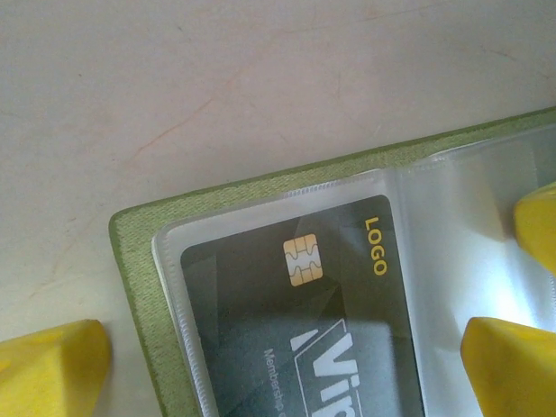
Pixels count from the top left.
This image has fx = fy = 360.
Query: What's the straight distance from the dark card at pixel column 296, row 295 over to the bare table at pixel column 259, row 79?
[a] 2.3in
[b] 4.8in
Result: [a]
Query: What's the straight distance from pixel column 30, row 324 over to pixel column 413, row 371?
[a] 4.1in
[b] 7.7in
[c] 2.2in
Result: [a]
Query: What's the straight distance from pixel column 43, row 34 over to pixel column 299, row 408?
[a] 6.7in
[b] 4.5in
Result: [b]
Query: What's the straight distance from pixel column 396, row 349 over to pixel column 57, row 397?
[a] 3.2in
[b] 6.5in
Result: [a]
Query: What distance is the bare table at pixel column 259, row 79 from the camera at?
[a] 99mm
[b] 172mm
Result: [a]
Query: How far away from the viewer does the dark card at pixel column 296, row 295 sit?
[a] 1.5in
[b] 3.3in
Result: [b]
